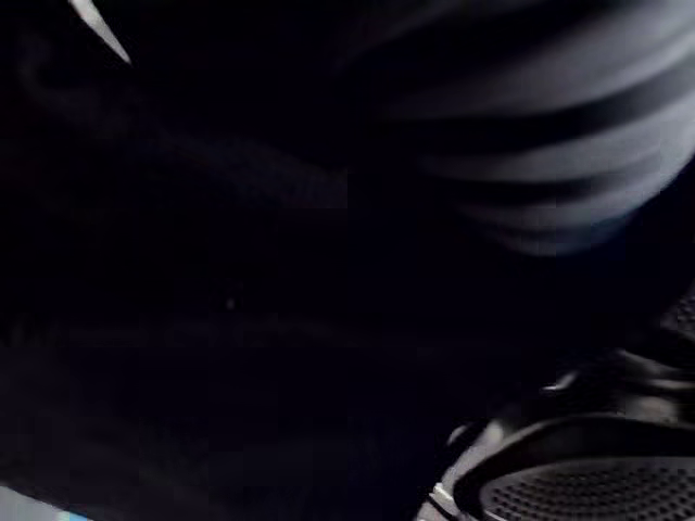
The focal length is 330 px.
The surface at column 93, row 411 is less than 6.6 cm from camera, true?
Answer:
no
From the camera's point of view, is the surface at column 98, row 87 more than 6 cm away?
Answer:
yes
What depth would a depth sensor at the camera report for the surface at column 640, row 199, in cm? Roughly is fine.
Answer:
7 cm
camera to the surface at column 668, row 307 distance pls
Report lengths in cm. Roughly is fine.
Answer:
8 cm
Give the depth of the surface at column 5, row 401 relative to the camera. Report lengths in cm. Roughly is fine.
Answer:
8 cm
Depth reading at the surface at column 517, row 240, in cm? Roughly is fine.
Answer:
8 cm
